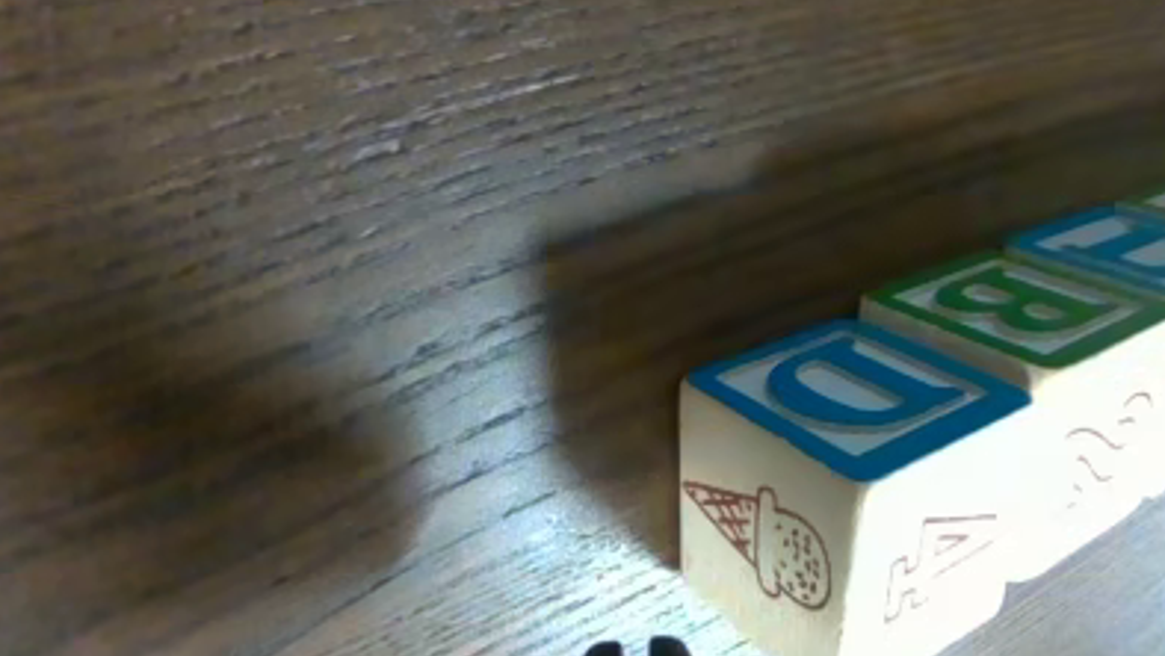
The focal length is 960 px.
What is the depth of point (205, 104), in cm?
7.5
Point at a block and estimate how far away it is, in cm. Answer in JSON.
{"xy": [856, 438], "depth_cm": 10.0}
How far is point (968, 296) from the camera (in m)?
0.126
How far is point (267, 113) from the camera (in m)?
0.078
